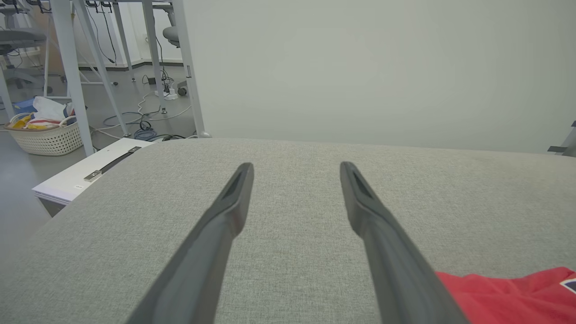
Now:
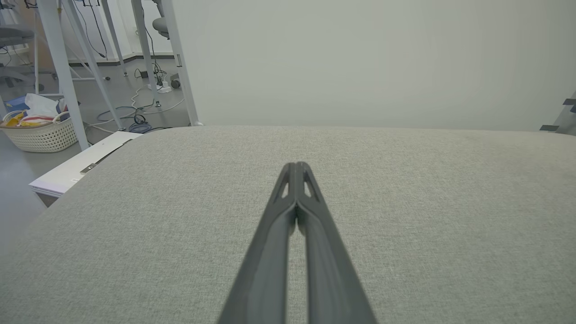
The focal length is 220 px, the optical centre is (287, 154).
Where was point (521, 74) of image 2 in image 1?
[530, 95]
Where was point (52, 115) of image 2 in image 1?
[59, 119]
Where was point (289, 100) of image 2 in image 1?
[296, 113]
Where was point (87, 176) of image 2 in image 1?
[92, 187]
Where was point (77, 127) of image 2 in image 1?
[83, 131]
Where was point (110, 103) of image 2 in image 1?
[117, 108]
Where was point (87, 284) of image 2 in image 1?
[89, 306]
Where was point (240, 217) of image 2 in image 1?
[248, 239]
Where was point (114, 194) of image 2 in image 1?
[119, 208]
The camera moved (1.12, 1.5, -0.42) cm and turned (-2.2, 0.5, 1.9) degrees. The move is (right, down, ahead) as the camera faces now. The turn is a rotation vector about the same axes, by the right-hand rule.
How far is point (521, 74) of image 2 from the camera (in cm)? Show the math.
Same point in image 1: (530, 95)
Lens distortion: too large to triangulate
Depth ≈ 57.2 cm
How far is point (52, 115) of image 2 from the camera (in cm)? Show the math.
Same point in image 1: (59, 119)
Lens distortion: too large to triangulate
Depth ≈ 102.8 cm
